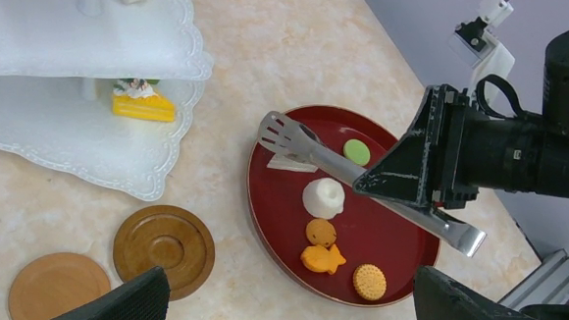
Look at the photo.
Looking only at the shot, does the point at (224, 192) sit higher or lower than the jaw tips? higher
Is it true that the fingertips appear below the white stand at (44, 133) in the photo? yes
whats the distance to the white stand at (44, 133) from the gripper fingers 43.4 cm
